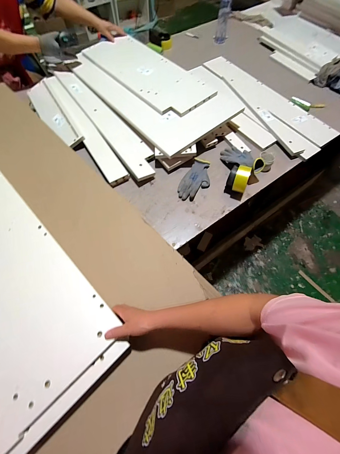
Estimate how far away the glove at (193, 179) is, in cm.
84.6
